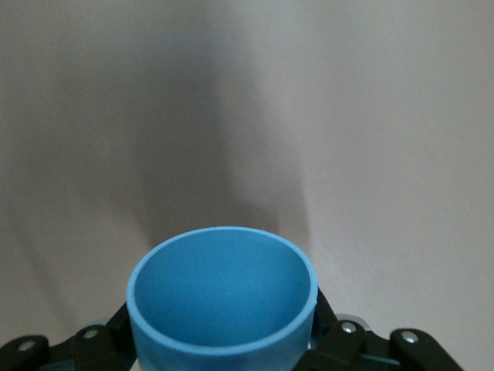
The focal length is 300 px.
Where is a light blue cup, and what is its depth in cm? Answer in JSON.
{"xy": [221, 297], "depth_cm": 15.7}
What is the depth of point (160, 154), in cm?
19.0
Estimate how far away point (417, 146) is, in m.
0.193
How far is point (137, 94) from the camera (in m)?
0.190
